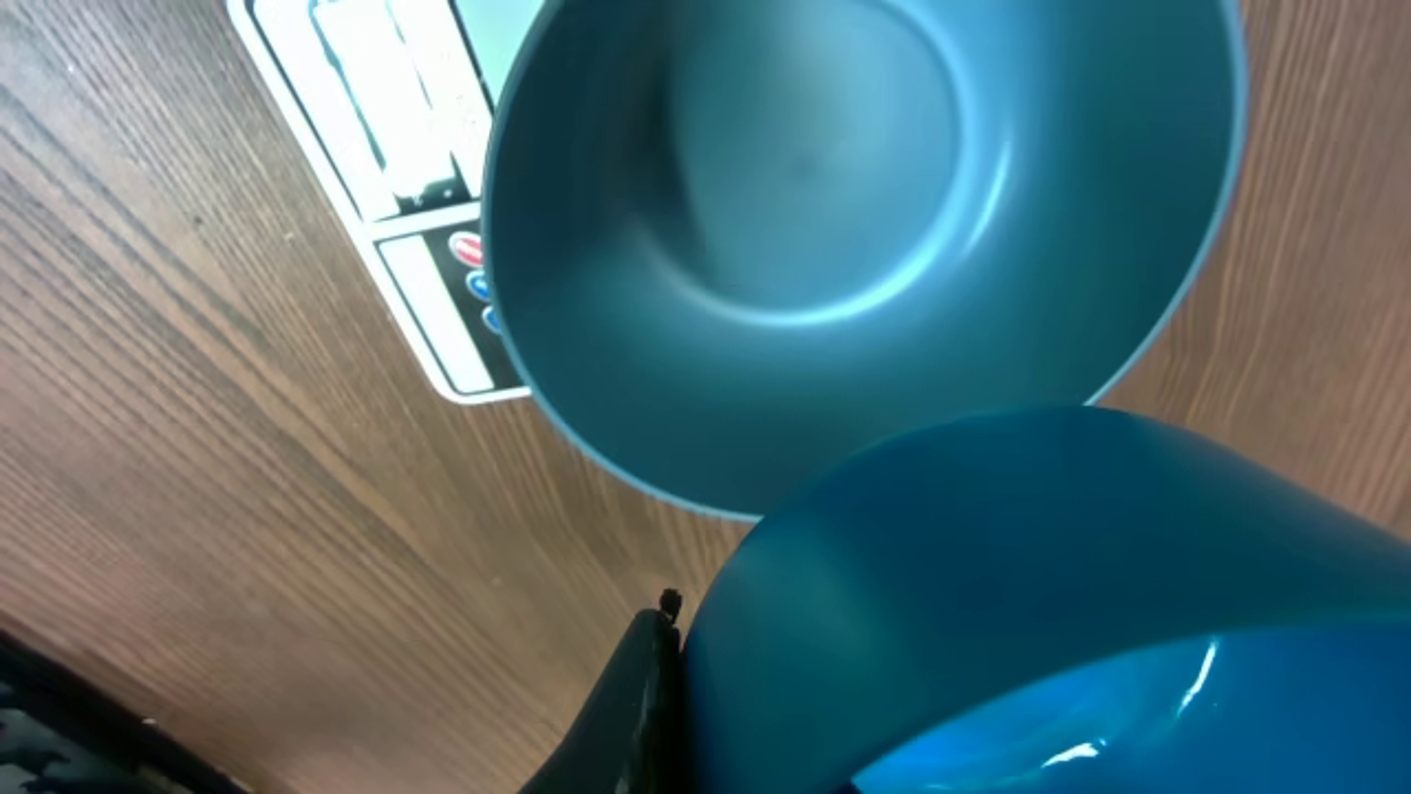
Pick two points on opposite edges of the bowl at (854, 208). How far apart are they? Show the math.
Real size ≈ 16.6 cm
Edges: (488, 259), (1202, 259)
Apparent size = 1202 − 488 = 714 px
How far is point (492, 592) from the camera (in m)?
0.369
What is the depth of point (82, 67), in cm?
20.6
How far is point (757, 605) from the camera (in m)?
0.078
